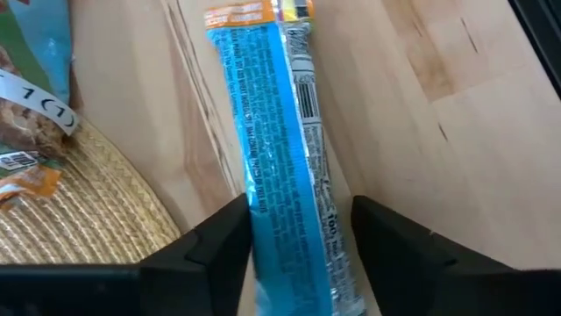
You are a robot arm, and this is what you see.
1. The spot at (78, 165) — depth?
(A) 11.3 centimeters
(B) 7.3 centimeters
A
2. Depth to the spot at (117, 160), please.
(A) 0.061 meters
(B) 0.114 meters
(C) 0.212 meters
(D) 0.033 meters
B
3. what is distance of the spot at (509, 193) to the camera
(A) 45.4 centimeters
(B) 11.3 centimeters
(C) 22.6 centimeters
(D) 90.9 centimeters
B
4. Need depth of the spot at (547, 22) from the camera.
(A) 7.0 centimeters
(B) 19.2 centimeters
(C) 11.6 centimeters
C
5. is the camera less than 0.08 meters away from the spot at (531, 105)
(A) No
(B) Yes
A
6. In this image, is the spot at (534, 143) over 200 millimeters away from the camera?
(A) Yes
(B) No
B
